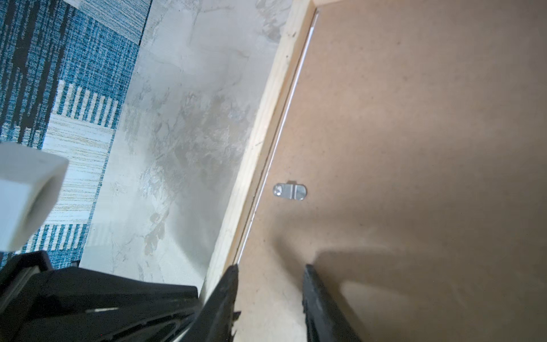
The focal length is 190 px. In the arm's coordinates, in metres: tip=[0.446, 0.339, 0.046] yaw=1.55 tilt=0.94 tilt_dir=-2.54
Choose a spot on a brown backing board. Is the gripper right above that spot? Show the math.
Brown backing board: pixel (413, 143)
Where the gripper would land: (292, 270)
Error right in the picture: about 0.066 m
Error up in the picture: about 0.056 m
Picture right, in the arm's axes = (cos(yaw), sin(yaw)) = (cos(1.55), sin(1.55)) = (0.021, 1.000)
Picture up, in the arm's axes = (-sin(yaw), cos(yaw)) = (-1.000, 0.021)
Move = error right * picture right + error up * picture up = 0.066 * (0.021, 1.000) + 0.056 * (-1.000, 0.021) = (-0.055, 0.067) m
Goal = tip + move = (0.446, 0.339) + (-0.055, 0.067) = (0.391, 0.406) m
Length of the move = sqrt((-0.055)^2 + 0.067^2) = 0.087 m
Lined up (within 0.02 m)? 0.087 >= 0.02, so no
